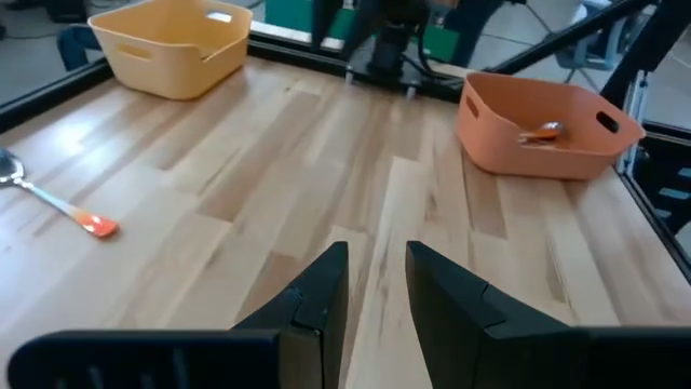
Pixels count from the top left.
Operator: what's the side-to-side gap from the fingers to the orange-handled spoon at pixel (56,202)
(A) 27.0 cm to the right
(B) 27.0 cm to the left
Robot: (B) 27.0 cm to the left
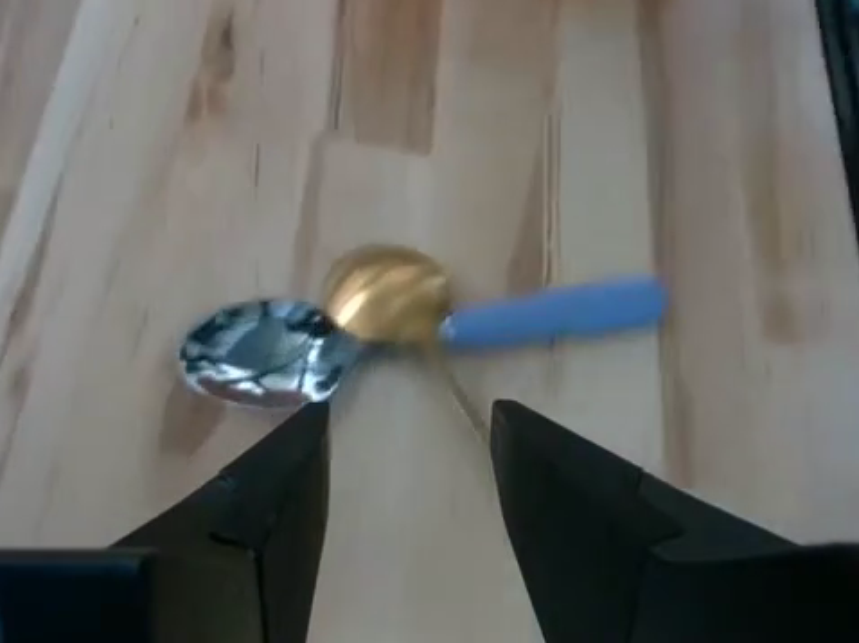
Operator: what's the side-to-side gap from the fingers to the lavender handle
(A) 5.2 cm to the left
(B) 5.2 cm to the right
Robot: (B) 5.2 cm to the right
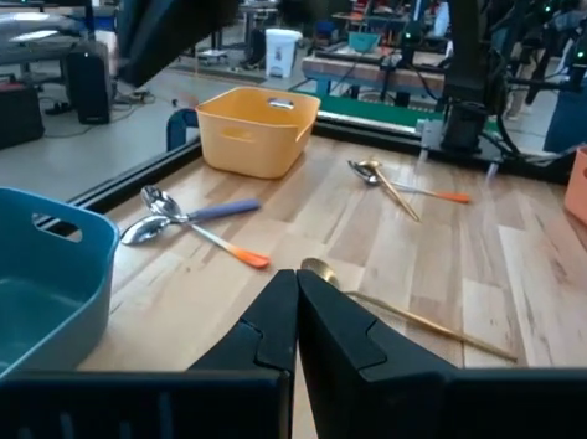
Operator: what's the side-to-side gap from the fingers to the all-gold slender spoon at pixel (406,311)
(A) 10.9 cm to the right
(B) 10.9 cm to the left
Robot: (A) 10.9 cm to the right
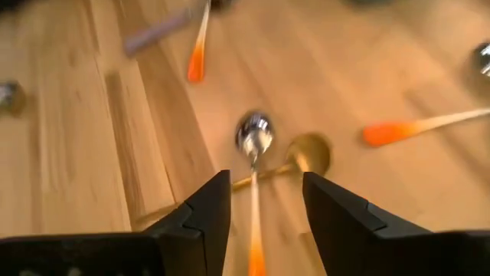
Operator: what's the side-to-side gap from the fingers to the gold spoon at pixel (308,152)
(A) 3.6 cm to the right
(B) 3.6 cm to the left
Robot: (A) 3.6 cm to the right
